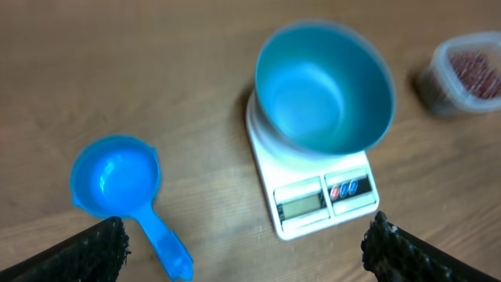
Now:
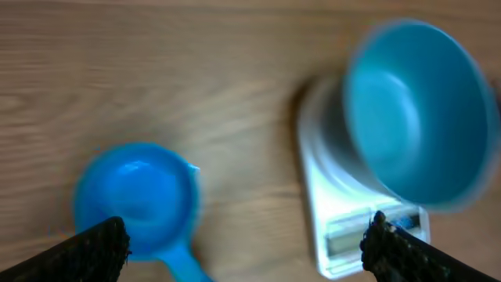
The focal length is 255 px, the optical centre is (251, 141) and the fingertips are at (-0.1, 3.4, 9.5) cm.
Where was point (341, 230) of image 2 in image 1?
[292, 197]
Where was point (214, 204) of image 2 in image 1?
[183, 185]
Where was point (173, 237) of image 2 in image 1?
[143, 200]
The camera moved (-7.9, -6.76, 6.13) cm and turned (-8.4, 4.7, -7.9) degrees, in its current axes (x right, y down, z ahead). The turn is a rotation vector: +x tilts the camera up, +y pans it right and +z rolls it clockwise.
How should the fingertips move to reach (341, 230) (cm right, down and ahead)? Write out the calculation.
Match in image 1: (292, 197)
Lens distortion: small
Corrected for the turn = (292, 197) rotated by (8.4, -4.7, 7.9) degrees = (265, 162)
Parallax in x = 265 − 341 = -76 px
Pixels from centre = 265 − 251 = 14 px
Depth = (focal length × move right − pixels from centre × move ahead) ÷ parallax = (255 × (-7.9) − 14 × 6.13) ÷ (-76) = (-2014.5 − 85.82) ÷ (-76) = -2100.32 ÷ (-76) = 27.6 cm
Right of the camera ≈ 9.9 cm
Down from the camera ≈ 9.7 cm
From the fingertips = (right, down, depth) − fingertips = (9.9, 9.7, 27.6) − (-0.1, 3.4, 9.5) = (10.0, 6.3, 18.1) cm
Between the fingers? no
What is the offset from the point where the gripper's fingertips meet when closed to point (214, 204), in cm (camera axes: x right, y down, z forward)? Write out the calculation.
Match in image 1: (183, 185)
Lens distortion: small
Corrected for the turn = (183, 185) rotated by (8.4, -4.7, 7.9) degrees = (158, 137)
Parallax in y = 137 − 204 = -67 px
Pixels from centre = 137 − 141 = -4 px
Depth = (focal length × move down − pixels from centre × move ahead) ÷ parallax = (255 × (-6.76) − (-4) × 6.13) ÷ (-67) = (-1723.8 − (-24.52)) ÷ (-67) = -1699.28 ÷ (-67) = 25.4 cm
Right of the camera = (x − centre x) × depth ÷ focal length = (214 − 251) × 25.4 ÷ 255 = -3.7 cm
Down from the camera = (y − centre y) × depth ÷ focal length = (204 − 141) × 25.4 ÷ 255 = 6.3 cm
From the fingertips = (right, down, depth) − fingertips = (-3.7, 6.3, 25.4) − (-0.1, 3.4, 9.5) = (-3.6, 2.9, 15.9) cm
Between the fingers? no
